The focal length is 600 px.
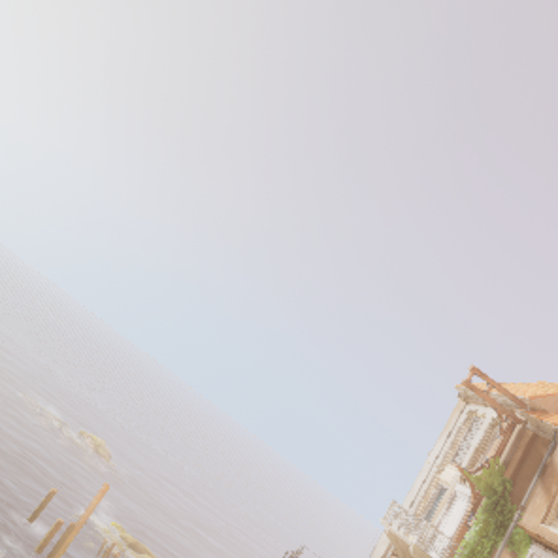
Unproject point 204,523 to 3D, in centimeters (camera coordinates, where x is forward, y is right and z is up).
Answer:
(8549, -1105, -3103)

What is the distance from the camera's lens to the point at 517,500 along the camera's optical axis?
30.7 meters

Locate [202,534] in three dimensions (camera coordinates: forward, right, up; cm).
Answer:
(7819, -1033, -2964)

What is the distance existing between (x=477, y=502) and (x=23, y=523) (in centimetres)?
2715

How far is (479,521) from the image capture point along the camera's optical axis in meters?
30.8

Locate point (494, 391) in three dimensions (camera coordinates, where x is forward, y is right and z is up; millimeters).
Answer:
(34638, 10252, -5136)

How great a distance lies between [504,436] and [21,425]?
4644cm

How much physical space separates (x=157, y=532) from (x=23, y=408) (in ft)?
64.1

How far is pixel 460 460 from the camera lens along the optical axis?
34891 millimetres

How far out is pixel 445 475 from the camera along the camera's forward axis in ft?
115

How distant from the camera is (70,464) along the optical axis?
200 ft

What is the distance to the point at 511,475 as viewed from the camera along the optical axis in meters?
31.1

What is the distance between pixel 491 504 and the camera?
3089cm

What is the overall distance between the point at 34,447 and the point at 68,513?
1111 centimetres

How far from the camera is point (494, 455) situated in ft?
104

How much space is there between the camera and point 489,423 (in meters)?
34.4
